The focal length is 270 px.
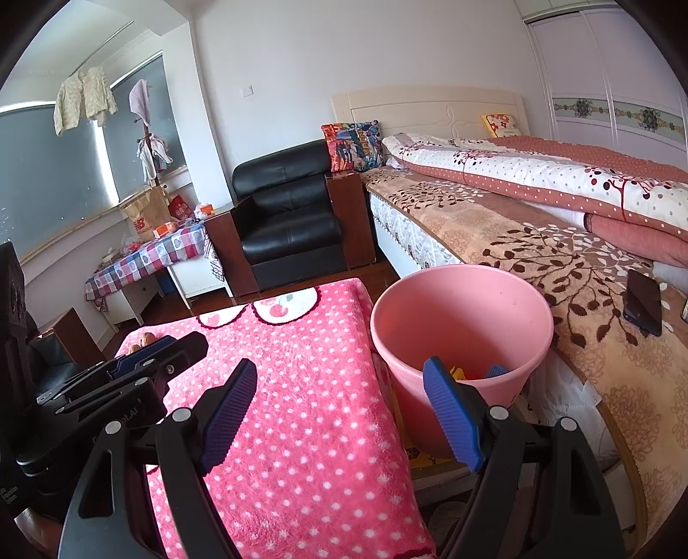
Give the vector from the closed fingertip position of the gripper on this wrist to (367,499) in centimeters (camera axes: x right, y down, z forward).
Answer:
(1.8, 12.5, 3.1)

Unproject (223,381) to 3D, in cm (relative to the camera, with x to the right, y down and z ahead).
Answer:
(-16.1, 12.1, 32.2)

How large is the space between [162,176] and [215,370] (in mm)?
2173

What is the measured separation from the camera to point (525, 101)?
155.6 centimetres

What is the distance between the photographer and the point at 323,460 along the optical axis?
0.204 meters

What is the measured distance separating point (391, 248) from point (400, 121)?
114.2 centimetres

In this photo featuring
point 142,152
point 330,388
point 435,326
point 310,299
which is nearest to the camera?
point 330,388

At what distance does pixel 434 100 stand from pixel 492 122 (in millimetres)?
515

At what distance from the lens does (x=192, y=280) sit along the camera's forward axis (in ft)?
5.066

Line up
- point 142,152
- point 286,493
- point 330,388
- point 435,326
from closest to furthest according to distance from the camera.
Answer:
point 286,493 < point 330,388 < point 435,326 < point 142,152

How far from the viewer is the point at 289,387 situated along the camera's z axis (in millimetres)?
294

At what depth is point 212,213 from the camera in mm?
1502

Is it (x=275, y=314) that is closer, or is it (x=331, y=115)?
(x=275, y=314)

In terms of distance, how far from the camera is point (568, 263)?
0.314 meters

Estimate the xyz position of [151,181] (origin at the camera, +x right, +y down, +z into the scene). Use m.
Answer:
(-1.504, -0.874, 1.561)

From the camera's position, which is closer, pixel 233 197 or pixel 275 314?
pixel 275 314

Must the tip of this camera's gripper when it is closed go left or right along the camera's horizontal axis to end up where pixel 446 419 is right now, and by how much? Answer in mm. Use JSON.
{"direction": "right", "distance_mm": 39}

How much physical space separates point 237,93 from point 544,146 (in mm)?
2199

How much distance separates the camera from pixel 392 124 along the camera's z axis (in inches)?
64.25

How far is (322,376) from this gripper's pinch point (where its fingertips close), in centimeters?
18.0

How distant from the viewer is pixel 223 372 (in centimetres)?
33.7

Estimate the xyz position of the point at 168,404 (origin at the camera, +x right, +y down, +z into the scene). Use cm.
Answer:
(-24.6, 16.0, 29.4)

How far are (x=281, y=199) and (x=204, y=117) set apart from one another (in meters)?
0.963

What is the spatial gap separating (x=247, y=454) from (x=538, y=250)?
52.9cm

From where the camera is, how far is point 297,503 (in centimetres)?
16.9

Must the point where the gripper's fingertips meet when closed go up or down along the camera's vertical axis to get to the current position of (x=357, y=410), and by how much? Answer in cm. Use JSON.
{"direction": "down", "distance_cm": 7.7}

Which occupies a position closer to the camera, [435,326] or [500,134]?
[435,326]
